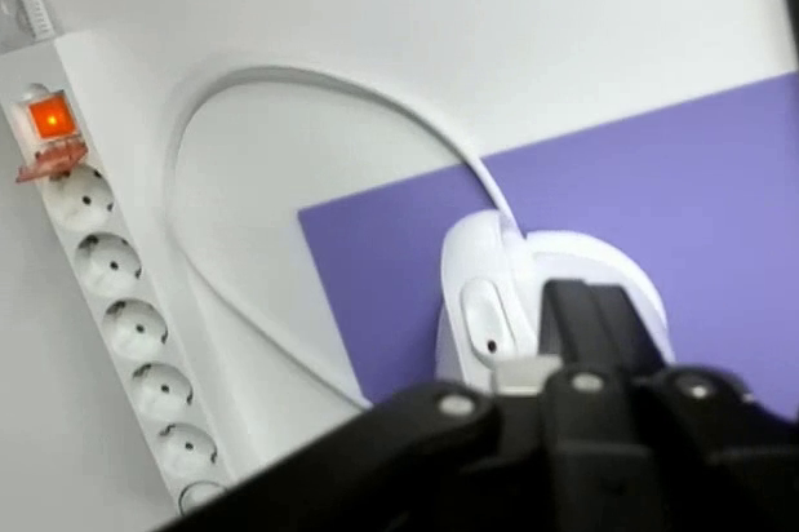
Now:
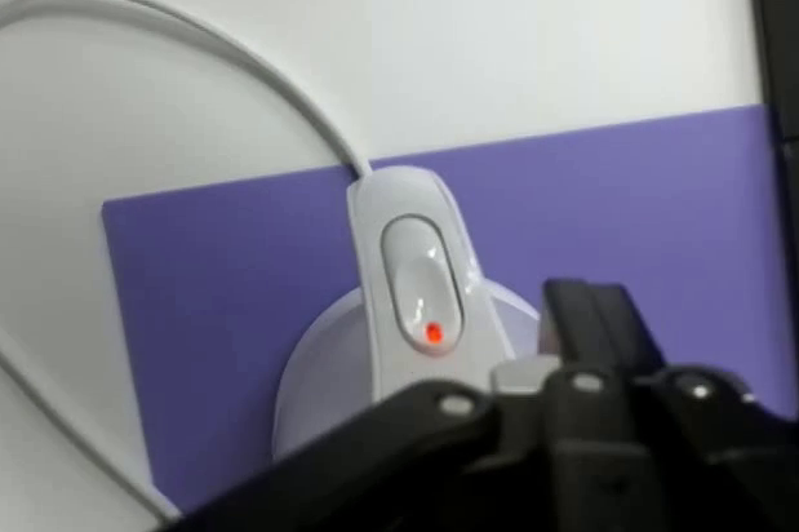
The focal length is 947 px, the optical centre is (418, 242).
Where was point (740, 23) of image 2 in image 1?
[771, 10]
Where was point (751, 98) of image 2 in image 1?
[788, 65]
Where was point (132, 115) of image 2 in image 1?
[307, 148]
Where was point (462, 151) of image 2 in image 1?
[549, 142]
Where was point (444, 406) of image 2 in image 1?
on the gripper
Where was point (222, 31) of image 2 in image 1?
[360, 81]
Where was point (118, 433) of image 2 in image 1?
[331, 359]
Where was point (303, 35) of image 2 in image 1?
[419, 73]
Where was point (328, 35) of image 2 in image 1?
[438, 70]
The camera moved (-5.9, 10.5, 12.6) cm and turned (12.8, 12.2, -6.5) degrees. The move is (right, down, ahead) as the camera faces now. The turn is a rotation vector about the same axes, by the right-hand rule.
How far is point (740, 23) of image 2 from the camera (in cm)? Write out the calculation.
Same point in image 1: (771, 10)
Lens distortion: small
Corrected for the turn = (771, 10) rotated by (-12.8, -12.2, 6.5) degrees = (560, 260)
Parallax in y = 260 - 23 = 237 px
Pixels from centre = 260 - 242 = 18 px
Depth = (focal length * move down - pixels from centre * move ahead) / parallax = (947 * 10.5 - 18 * 12.6) / 237 = (9943.5 - 226.8) / 237 = 9716.7 / 237 = 41.0 cm
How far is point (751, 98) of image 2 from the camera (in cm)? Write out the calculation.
Same point in image 1: (788, 65)
Lens distortion: small
Corrected for the turn = (788, 65) rotated by (-12.8, -12.2, 6.5) degrees = (572, 312)
Parallax in y = 312 - 98 = 214 px
Pixels from centre = 312 - 242 = 70 px
Depth = (focal length * move down - pixels from centre * move ahead) / parallax = (947 * 10.5 - 70 * 12.6) / 214 = (9943.5 - 882) / 214 = 9061.5 / 214 = 42.3 cm
